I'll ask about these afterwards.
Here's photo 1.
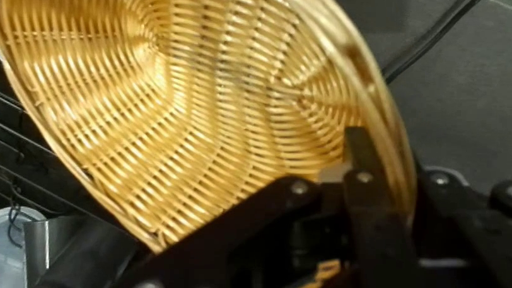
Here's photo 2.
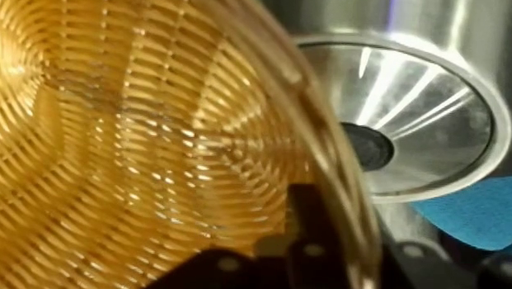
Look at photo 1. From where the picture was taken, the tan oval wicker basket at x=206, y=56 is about 0.220 meters away.
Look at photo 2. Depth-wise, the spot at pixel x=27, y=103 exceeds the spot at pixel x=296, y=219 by 0.098 meters.
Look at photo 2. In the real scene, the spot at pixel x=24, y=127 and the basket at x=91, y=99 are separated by 0.034 meters, point to point.
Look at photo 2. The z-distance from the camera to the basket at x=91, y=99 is 0.239 meters.
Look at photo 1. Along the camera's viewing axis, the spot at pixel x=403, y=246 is 0.091 meters out.
